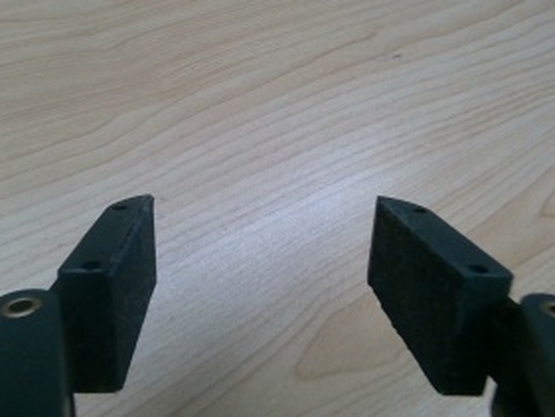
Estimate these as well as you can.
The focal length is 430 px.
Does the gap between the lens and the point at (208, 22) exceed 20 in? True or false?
false
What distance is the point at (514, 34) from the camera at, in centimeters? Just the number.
27.2
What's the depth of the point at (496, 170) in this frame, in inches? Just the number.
8.2
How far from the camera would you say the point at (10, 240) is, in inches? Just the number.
5.8
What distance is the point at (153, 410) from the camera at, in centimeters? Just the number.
12.8
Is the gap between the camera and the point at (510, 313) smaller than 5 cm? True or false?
false
